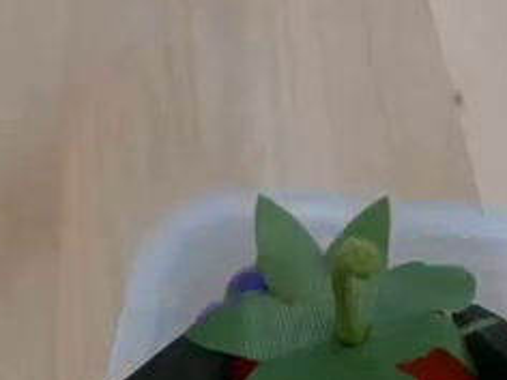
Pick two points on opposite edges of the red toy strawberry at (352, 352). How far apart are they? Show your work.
Real span ≈ 3.2 cm
Edge pixels: (219, 350), (464, 354)
Apparent span = √((464 − 219)² + (354 − 350)²) = 245 px
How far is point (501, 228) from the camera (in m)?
0.175
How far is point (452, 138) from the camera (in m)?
0.245
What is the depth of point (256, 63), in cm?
25.8
